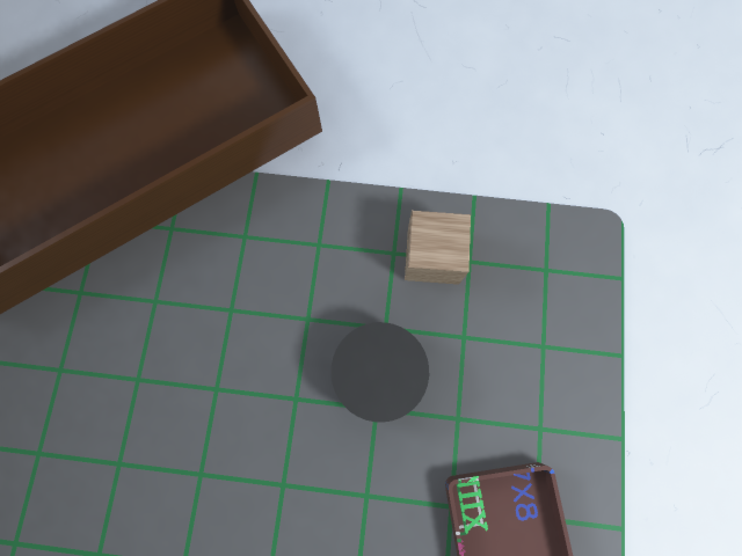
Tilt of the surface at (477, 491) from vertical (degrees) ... 90
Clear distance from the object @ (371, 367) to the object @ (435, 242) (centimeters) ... 3
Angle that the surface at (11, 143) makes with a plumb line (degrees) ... 90
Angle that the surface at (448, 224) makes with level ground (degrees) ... 0
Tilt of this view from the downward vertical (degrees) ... 13
